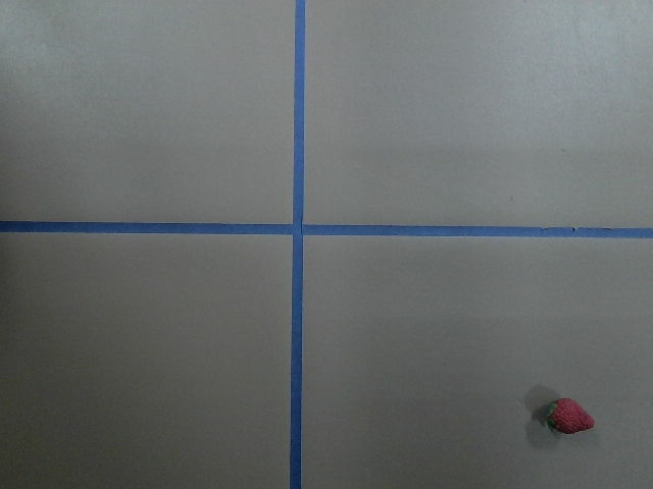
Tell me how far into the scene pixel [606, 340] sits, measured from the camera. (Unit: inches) Around 18 in
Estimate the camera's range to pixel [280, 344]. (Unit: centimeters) Around 43 cm
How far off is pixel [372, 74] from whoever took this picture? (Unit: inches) Around 18 in
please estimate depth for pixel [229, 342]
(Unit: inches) Around 17 in
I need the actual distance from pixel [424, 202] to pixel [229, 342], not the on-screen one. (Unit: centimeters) Around 23 cm
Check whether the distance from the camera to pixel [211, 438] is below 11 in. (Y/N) N
